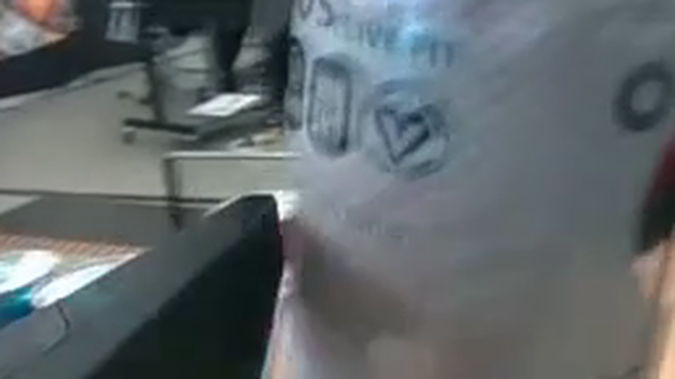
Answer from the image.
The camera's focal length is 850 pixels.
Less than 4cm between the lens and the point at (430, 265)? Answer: nope
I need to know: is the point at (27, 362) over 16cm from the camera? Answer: nope
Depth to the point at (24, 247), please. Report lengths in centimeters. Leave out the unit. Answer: 344.9
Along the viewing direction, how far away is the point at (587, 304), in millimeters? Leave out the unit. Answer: 93
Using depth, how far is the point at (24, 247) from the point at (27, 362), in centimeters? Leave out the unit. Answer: 357.3
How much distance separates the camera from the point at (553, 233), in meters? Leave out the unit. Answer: 0.089
